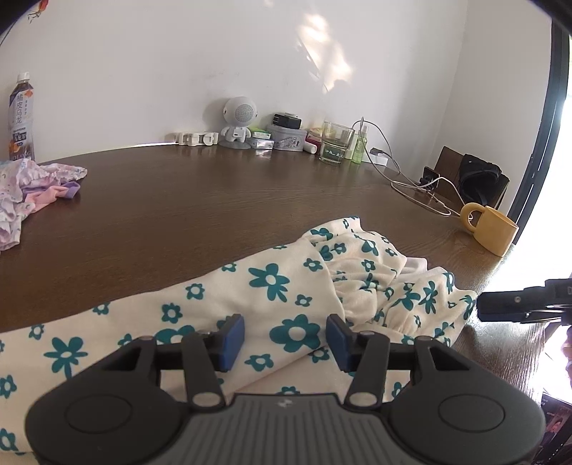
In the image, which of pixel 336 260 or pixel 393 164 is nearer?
pixel 336 260

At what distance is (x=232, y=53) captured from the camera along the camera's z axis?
50.2 centimetres

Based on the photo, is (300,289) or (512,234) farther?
(512,234)

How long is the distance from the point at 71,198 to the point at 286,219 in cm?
29.4

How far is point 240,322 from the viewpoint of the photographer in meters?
0.14

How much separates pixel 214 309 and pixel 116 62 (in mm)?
583

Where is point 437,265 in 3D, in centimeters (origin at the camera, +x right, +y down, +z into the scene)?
(20.6, 0.8, 32.0)

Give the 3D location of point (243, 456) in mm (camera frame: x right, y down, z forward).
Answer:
(-8, 37, 40)

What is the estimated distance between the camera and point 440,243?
0.39 meters

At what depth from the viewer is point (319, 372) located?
14.1cm

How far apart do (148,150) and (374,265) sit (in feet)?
1.68

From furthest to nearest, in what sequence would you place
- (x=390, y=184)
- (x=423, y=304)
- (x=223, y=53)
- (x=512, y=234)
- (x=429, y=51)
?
(x=429, y=51) > (x=390, y=184) > (x=223, y=53) > (x=512, y=234) > (x=423, y=304)

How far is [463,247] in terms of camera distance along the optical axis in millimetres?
406

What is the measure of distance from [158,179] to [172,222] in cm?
14.4

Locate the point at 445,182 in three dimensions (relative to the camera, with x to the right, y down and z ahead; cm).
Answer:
(51.6, -24.7, 72.6)

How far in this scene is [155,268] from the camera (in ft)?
0.66

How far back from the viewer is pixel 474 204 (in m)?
0.47

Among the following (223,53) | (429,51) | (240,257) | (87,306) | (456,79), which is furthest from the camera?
(456,79)

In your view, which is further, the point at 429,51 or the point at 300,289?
the point at 429,51

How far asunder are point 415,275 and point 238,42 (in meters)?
0.66

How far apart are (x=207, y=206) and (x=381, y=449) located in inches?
12.27

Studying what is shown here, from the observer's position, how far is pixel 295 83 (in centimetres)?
65.2

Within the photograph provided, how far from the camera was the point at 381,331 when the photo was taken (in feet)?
0.56
